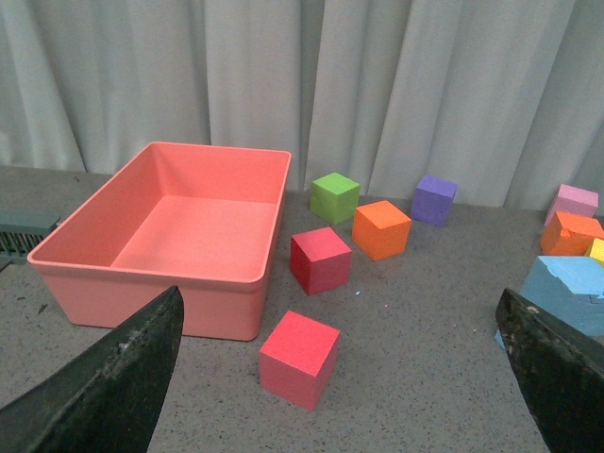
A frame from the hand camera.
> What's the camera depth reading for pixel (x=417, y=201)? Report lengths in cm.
Approximately 66 cm
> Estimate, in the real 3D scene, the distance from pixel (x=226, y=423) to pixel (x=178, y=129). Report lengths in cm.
Approximately 54 cm
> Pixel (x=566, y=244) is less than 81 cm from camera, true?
Yes
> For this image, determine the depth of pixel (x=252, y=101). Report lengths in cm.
Approximately 67 cm
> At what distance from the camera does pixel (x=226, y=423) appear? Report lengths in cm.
Approximately 35 cm
